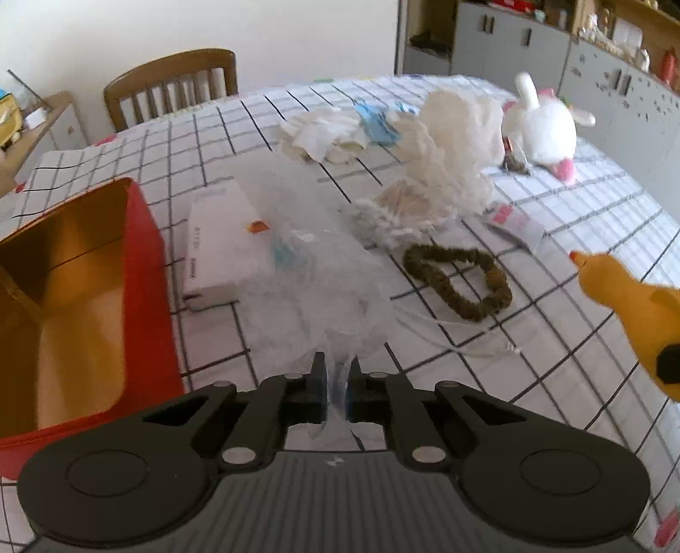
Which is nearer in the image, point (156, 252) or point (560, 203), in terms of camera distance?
point (156, 252)

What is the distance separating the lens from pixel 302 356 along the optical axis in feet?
0.565

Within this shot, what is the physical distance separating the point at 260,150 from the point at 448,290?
0.820ft

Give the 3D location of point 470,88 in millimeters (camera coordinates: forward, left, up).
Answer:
(520, -256, 369)

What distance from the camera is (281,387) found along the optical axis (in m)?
0.095

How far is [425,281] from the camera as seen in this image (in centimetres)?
20.3

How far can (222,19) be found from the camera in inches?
30.05

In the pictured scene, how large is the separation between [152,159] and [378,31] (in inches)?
46.27

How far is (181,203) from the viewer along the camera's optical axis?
0.880 feet

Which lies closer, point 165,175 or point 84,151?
point 165,175

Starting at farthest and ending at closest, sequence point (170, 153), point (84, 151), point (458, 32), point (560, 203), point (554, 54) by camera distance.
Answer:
point (458, 32) > point (554, 54) > point (84, 151) > point (170, 153) > point (560, 203)

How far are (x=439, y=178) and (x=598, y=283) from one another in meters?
0.148

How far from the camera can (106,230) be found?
0.215 meters

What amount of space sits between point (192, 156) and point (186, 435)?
341mm

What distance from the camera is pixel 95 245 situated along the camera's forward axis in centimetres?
21.8

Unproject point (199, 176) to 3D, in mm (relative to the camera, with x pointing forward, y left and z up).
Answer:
(296, 141, 102)

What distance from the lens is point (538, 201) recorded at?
0.923 ft

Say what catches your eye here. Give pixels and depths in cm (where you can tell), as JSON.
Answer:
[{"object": "brown hair scrunchie", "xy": [458, 276]}, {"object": "open red tin", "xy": [69, 297], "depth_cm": 19.5}, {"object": "clear plastic bag", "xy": [312, 271]}, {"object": "white box", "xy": [225, 245], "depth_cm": 20.1}]
